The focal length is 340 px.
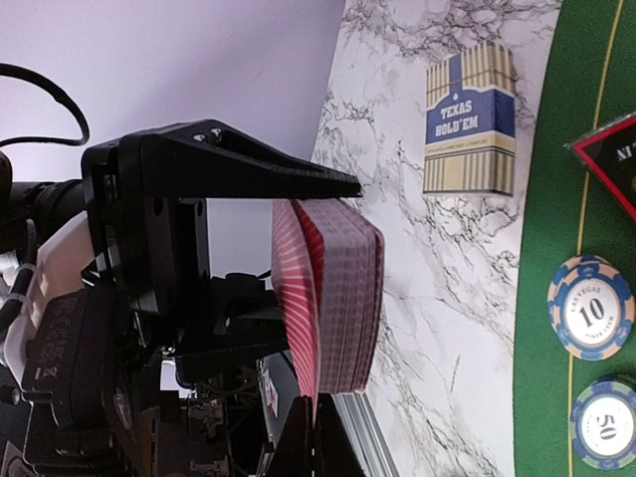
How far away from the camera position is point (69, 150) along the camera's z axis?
18.93 inches

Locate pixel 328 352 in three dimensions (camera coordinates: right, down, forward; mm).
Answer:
(4, 36, 104)

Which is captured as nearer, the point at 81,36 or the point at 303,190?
the point at 303,190

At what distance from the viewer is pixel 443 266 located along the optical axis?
228 millimetres

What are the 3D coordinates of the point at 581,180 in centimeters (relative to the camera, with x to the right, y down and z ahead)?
(12.2, -2.6, 12.5)

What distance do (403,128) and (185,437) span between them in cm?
332.2

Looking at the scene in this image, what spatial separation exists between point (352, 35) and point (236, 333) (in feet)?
1.316

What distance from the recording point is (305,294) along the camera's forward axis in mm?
114

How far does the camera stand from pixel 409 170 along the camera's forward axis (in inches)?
10.74

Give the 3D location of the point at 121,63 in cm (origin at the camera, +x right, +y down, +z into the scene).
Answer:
(-30.5, -27.4, 42.7)

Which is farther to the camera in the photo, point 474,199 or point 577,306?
point 474,199

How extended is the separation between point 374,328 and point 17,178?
719mm

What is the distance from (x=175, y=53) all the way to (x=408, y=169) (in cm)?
40.5

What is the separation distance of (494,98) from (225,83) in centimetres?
44.0

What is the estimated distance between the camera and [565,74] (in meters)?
0.127

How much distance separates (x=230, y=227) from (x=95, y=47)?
0.413 m

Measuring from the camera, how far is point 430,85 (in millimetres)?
212

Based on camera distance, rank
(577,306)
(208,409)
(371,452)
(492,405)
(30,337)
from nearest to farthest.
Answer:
(30,337) → (577,306) → (492,405) → (371,452) → (208,409)

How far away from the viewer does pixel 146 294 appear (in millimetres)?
118

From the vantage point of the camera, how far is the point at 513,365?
0.157 m

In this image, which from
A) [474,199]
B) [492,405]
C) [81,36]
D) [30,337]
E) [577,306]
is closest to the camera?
[30,337]

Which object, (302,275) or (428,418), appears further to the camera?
(428,418)

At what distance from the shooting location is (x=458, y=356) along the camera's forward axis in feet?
0.667
